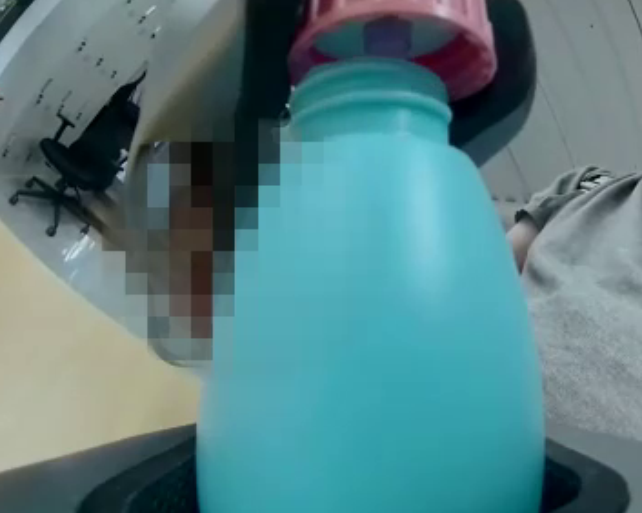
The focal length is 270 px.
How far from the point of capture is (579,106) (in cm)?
114.5

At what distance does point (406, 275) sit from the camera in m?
0.055

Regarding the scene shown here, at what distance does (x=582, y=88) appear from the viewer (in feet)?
3.437

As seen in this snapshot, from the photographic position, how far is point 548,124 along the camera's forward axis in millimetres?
1437

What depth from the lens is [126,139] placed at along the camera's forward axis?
231.6cm

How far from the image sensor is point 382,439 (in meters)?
0.045

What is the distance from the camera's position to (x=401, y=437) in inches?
1.76

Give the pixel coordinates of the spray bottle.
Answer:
[371, 370]
